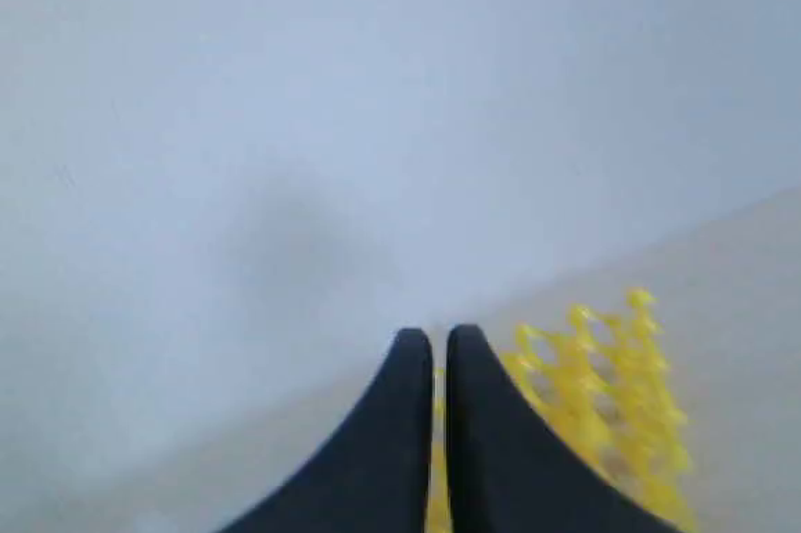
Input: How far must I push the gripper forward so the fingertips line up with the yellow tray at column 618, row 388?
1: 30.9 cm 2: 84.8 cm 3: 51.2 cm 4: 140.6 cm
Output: 1
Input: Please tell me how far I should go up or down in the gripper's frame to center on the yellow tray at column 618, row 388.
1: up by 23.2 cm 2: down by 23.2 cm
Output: 2
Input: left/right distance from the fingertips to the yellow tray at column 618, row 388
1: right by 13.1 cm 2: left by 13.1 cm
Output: 1
